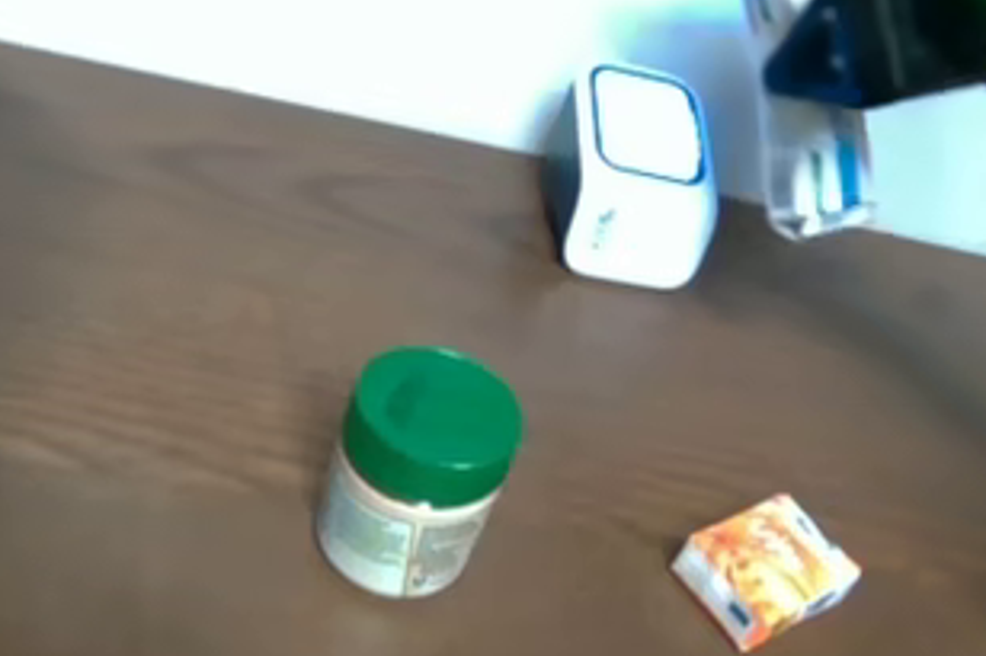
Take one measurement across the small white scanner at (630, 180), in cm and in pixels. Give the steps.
Actual size ≈ 13.4 cm
Edge pixels: (611, 280), (653, 70)
Size in the image = √((653 - 611)² + (280 - 70)²) = 214 px
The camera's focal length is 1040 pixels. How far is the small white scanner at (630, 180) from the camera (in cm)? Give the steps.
Distance = focal length × actual size / size in the image = 1040 × 13.4 / 214 = 65.1 cm
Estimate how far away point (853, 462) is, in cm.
57.6
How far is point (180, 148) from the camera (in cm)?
60.0
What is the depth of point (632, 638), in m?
0.448
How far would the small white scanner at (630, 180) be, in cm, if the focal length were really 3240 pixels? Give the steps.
Distance = focal length × actual size / size in the image = 3240 × 13.4 / 214 = 202.9 cm
